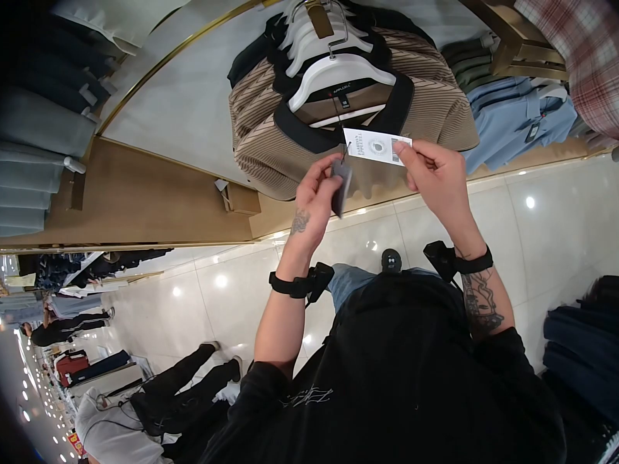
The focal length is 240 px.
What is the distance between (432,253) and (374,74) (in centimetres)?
27.0

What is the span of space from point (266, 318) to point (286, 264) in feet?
0.324

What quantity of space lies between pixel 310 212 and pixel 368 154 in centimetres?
11.8

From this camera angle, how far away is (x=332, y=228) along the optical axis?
1509 millimetres

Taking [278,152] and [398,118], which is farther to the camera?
[278,152]

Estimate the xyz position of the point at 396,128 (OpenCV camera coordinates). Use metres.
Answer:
(0.139, -0.172, 0.346)

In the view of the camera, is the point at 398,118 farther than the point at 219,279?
No

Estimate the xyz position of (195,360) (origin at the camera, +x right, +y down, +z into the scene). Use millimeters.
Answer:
(-944, 1009, 1545)

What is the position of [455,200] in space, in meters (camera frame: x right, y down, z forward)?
(0.176, -0.040, 0.247)

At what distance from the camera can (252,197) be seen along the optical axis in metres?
1.486

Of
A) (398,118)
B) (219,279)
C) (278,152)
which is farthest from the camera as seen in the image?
(219,279)

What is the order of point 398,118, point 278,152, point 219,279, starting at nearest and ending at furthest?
point 398,118 < point 278,152 < point 219,279

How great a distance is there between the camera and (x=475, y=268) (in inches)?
10.51

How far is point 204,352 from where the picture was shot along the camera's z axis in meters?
1.676

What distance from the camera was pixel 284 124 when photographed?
0.333m

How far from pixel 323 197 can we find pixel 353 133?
0.101 meters

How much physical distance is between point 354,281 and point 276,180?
36.6 cm

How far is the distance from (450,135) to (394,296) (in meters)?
0.394

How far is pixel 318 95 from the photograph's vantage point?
0.328m

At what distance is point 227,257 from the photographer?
1718 mm

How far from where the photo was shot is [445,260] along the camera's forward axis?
0.989 ft

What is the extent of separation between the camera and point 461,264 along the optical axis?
285 millimetres
